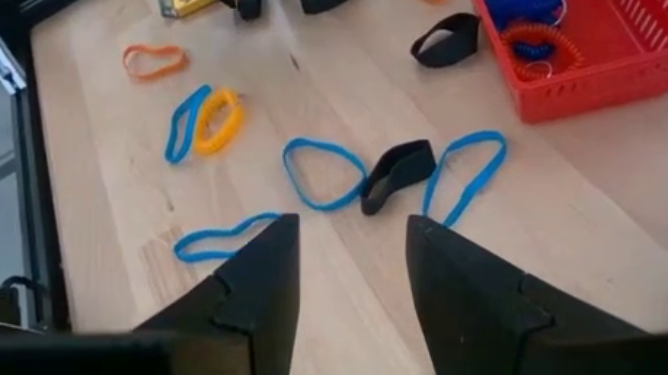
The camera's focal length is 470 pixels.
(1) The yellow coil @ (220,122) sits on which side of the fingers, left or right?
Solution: left
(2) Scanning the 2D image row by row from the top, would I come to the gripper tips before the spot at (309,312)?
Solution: yes
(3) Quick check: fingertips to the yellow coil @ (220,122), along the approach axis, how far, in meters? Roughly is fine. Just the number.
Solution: 0.27
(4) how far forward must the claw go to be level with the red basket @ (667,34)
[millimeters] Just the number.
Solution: 195
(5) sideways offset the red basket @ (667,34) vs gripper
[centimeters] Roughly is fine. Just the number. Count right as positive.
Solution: 20
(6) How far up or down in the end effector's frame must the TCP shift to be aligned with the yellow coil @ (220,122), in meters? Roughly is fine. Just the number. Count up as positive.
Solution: -0.05
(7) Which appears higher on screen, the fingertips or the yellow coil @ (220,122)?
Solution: the yellow coil @ (220,122)
